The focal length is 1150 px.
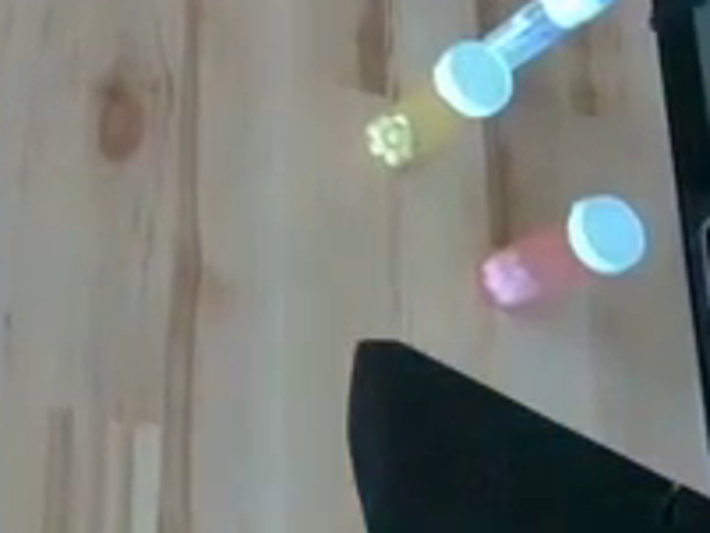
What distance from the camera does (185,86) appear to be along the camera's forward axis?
433 millimetres

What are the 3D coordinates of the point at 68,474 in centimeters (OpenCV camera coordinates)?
(-9.3, 6.8, 36.8)

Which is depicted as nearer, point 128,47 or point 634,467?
point 634,467

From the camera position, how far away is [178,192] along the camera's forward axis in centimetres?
41.8

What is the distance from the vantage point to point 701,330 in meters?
0.514

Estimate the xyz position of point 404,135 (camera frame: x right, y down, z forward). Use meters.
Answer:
(0.017, -0.053, 0.474)

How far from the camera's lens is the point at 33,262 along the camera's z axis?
0.382 metres

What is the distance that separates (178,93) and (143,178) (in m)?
0.039

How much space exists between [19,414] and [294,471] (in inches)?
3.92

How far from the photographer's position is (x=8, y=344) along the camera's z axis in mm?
369

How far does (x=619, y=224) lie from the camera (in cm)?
42.8

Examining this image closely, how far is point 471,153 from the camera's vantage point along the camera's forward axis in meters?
0.490

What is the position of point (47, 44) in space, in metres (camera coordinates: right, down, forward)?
(-0.113, -0.082, 0.409)

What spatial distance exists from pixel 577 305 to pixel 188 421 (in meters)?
0.176

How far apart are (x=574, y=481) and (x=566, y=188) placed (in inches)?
17.06

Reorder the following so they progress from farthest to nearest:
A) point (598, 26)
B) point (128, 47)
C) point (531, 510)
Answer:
1. point (598, 26)
2. point (128, 47)
3. point (531, 510)

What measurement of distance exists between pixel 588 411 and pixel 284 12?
195mm

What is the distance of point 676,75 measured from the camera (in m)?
0.560

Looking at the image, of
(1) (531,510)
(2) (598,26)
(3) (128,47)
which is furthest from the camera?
(2) (598,26)

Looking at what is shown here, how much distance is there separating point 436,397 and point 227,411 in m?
0.312

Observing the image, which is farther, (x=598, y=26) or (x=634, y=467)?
(x=598, y=26)

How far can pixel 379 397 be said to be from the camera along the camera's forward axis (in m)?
0.105
